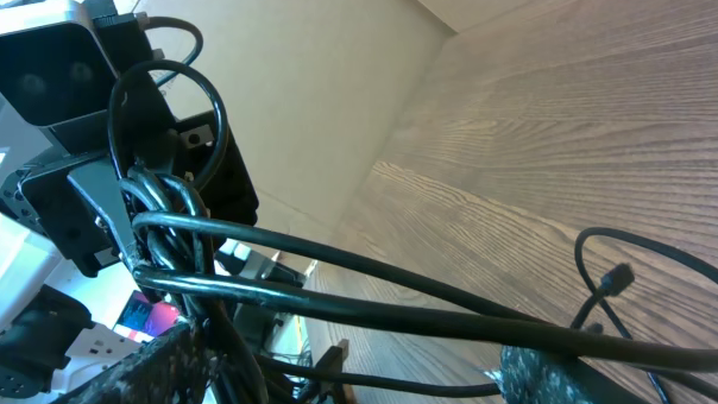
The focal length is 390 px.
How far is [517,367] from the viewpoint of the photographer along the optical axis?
86 millimetres

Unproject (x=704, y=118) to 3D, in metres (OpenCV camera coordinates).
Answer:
(0.286, -0.069, 0.313)

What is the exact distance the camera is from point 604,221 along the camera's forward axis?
1.144 ft

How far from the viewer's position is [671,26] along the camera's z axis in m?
0.39

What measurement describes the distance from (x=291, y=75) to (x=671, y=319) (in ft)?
3.01

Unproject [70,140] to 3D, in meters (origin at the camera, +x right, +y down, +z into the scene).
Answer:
(-0.135, -0.029, 0.181)

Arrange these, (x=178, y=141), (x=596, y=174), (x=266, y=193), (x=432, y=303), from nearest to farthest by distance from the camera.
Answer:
(x=178, y=141), (x=596, y=174), (x=432, y=303), (x=266, y=193)

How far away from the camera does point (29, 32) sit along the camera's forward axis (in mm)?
147

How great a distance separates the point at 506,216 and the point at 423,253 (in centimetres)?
16.5

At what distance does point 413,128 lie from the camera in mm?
920

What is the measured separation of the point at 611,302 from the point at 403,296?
0.32 m

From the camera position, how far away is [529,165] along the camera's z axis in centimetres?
48.0

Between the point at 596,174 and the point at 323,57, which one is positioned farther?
the point at 323,57

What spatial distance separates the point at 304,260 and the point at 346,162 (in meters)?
0.30

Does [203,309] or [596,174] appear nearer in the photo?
[203,309]

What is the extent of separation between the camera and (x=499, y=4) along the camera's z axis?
0.78 metres

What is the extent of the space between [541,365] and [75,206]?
209 mm

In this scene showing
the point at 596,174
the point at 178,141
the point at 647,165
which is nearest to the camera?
the point at 178,141

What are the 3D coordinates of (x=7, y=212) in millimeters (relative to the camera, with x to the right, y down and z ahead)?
(-258, 7, 284)

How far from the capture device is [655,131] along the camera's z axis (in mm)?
347

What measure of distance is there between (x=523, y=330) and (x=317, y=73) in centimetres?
100.4

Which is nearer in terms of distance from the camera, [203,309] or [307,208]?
[203,309]

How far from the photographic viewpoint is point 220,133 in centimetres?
20.4
